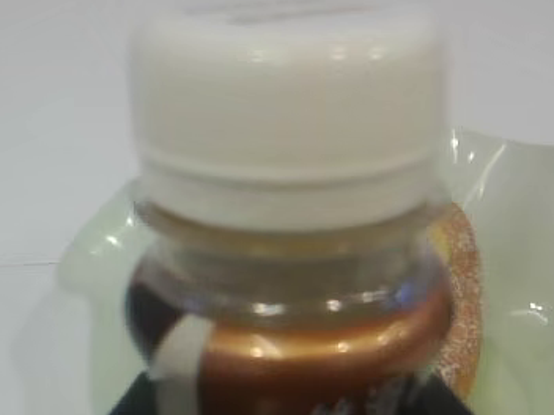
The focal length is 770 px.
- the camera and the spot at pixel <21, 69> more than 1 m apart? Answer in JSON.
- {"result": false}
- I'm checking: the spot at pixel <114, 128> further than 0.8 m from the camera? Answer in JSON.
- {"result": false}
- I'd like the distance from the camera to the spot at pixel <438, 409>. [meters] Answer in JSON.
- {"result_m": 0.103}
- The spot at pixel <545, 52> farther than the spot at pixel <461, 343> by in meters? Answer in JSON.
- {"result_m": 0.360}
- Answer this for the image: the spot at pixel <38, 280> closer to the camera than the spot at pixel <41, 41>? Answer in JSON.
- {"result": true}
- How far is it from the spot at pixel <41, 41> over to the spot at pixel <438, 409> in meters? Answer in JSON.
- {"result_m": 0.539}
